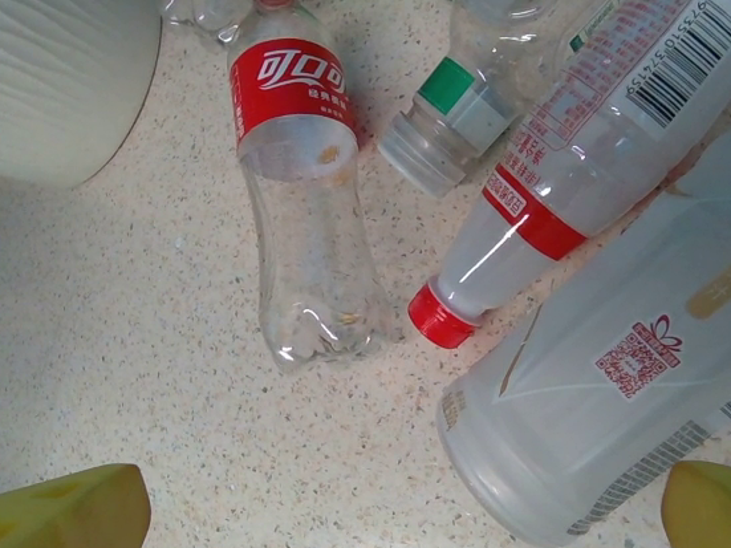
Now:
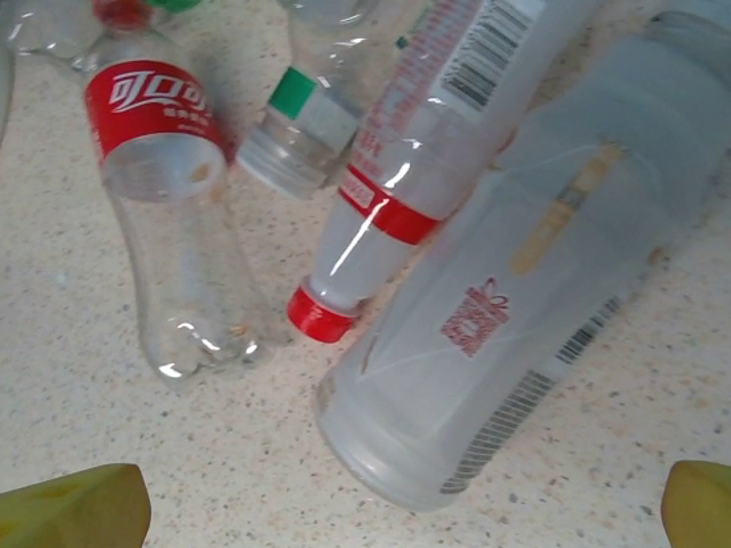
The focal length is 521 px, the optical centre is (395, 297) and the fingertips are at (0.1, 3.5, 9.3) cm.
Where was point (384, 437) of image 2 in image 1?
[516, 465]
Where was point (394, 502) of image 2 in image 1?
[510, 529]
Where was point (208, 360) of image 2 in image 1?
[324, 348]
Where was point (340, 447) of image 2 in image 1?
[465, 465]
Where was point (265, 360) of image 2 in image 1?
[376, 354]
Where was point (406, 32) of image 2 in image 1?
[582, 31]
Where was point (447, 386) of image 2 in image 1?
[596, 424]
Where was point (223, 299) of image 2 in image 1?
[337, 285]
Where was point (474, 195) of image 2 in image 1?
[643, 218]
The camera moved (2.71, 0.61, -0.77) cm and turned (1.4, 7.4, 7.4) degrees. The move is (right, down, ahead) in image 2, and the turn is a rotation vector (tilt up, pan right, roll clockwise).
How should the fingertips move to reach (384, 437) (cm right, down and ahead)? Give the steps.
Same point in image 1: (516, 465)
Lens distortion: small
With the camera's turn undone = (516, 465) rotated by (-1.4, -7.4, -7.4) degrees = (469, 462)
Shift in x = 469 - 384 = 85 px
Pixels from centre = 469 - 395 = 74 px
Depth = (focal length · move right - pixels from centre · move ahead) / shift = (521 · 2.71 - 74 · (-0.77)) / 85 = (1411.91 - (-56.98)) / 85 = 1468.89 / 85 = 17.3 cm
Right of the camera = (x - centre x) · depth / focal length = (384 - 395) · 17.3 / 521 = -0.4 cm
Down from the camera = (y - centre y) · depth / focal length = (437 - 297) · 17.3 / 521 = 4.6 cm
From the fingertips = (right, down, depth) - fingertips = (-0.4, 4.6, 17.3) - (0.1, 3.5, 9.3) = (-0.5, 1.1, 8.0) cm
If I closed now, would that point be between the fingertips? no
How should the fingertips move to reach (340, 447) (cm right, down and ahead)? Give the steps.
Same point in image 1: (465, 465)
Lens distortion: small
With the camera's turn undone = (465, 465) rotated by (-1.4, -7.4, -7.4) degrees = (419, 471)
Shift in x = 419 - 340 = 79 px
Pixels from centre = 419 - 395 = 24 px
Depth = (focal length · move right - pixels from centre · move ahead) / shift = (521 · 2.71 - 24 · (-0.77)) / 79 = (1411.91 - (-18.48)) / 79 = 1430.39 / 79 = 18.1 cm
Right of the camera = (x - centre x) · depth / focal length = (340 - 395) · 18.1 / 521 = -1.9 cm
Down from the camera = (y - centre y) · depth / focal length = (447 - 297) · 18.1 / 521 = 5.2 cm
From the fingertips = (right, down, depth) - fingertips = (-1.9, 5.2, 18.1) - (0.1, 3.5, 9.3) = (-2.0, 1.7, 8.8) cm
If I closed now, would that point be between the fingertips? no
